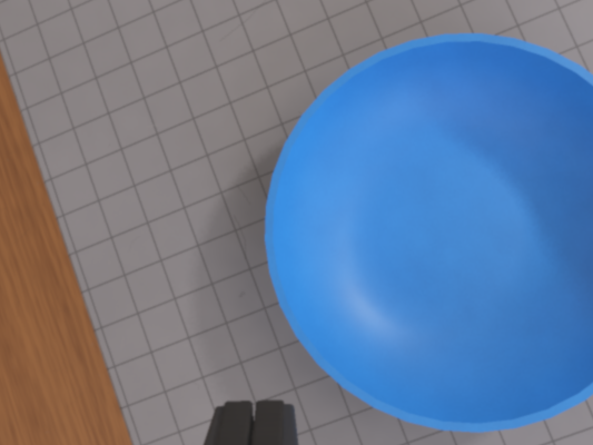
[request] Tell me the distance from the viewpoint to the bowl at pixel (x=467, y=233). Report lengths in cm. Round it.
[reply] about 20 cm
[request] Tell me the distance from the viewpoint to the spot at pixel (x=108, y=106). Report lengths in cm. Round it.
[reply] about 23 cm
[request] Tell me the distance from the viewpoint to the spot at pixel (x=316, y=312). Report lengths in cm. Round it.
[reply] about 19 cm
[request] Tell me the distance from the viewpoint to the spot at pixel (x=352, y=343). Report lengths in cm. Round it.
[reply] about 19 cm
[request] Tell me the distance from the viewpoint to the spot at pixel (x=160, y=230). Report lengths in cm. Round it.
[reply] about 22 cm
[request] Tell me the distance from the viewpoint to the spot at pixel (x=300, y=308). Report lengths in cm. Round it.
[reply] about 18 cm
